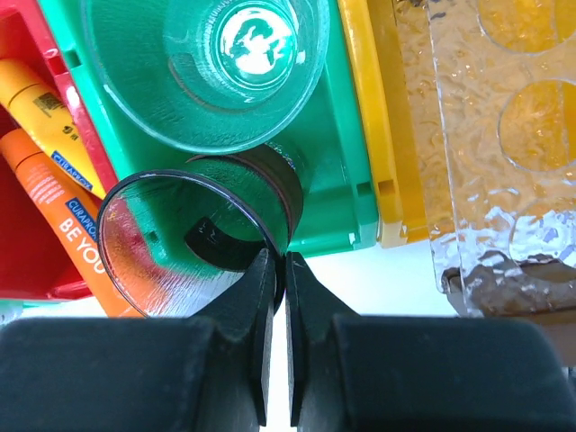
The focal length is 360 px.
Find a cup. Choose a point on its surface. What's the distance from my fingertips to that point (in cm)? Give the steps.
Where the fingertips would meet: pixel (279, 259), depth: about 14.9 cm
Cup: pixel (212, 76), depth: about 19.2 cm
Ahead = object depth - fingertip depth = 19.2 - 14.9 = 4.3 cm
Right of the fingertips: about -3.7 cm
Down from the fingertips: about -9.4 cm
Straight-line distance = sqrt(ahead^2 + right^2 + down^2) = sqrt(4.3^2 + (-3.7)^2 + (-9.4)^2) = 11.0 cm
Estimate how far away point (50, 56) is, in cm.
15.6
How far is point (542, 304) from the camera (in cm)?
14.2
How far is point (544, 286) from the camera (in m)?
0.14
